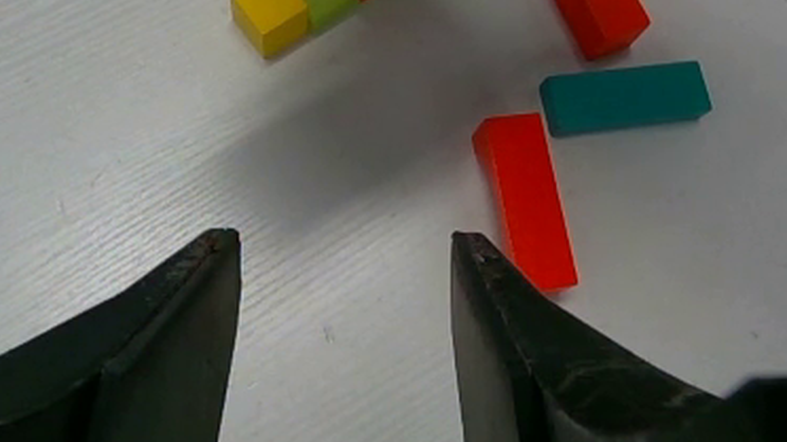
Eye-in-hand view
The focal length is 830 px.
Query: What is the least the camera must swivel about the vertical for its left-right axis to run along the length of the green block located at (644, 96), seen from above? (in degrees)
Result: 10
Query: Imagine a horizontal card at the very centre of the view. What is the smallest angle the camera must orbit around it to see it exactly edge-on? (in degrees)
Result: 75
